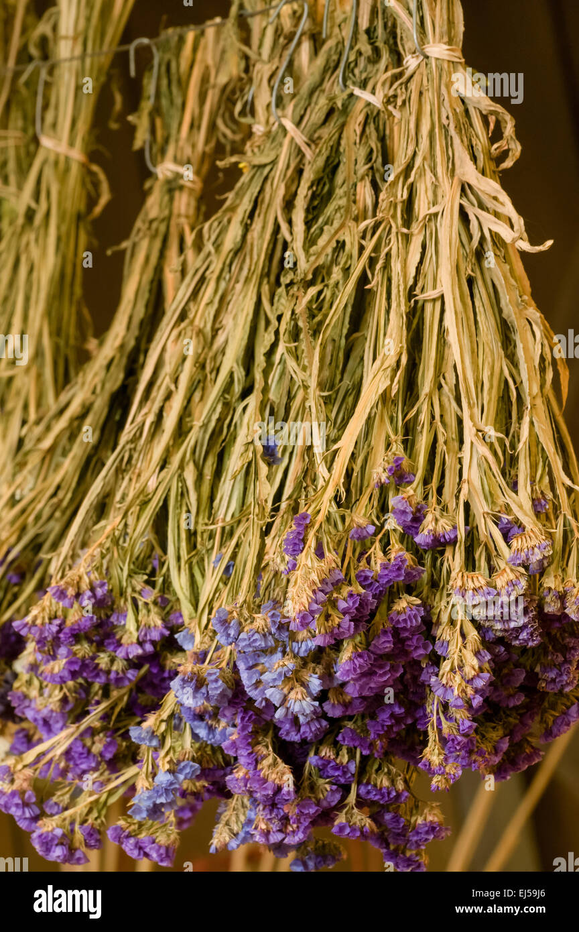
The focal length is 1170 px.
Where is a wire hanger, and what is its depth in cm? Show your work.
Position in the image: (151, 88)
Edges: (143, 35), (153, 173)
Span in pixels = √((153 − 143)² + (173 − 35)²) = 138 px
Actual span ≈ 7.0 cm
Depth = focal length × actual span / span in pixels = 1170 × 7.0 / 138 = 59.3 cm
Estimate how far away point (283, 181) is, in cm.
50.5
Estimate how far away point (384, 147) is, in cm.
49.7
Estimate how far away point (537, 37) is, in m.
0.51
